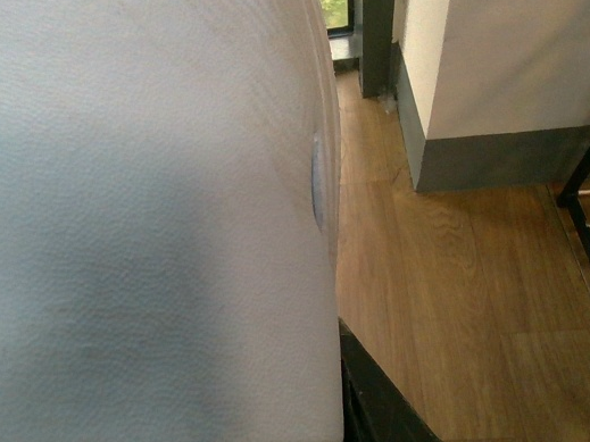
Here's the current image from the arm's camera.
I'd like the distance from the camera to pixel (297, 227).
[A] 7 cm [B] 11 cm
A
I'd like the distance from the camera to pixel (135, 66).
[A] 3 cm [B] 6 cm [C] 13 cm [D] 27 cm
B
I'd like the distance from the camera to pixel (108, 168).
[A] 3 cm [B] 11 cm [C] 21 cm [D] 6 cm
D
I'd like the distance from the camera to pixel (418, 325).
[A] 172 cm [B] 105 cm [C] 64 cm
C
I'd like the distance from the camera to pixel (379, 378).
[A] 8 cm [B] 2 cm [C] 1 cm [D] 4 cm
A
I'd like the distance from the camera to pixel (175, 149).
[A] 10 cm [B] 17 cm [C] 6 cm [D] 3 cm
C
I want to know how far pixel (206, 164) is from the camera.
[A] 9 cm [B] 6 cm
B
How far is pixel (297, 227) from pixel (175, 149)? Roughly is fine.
2 cm
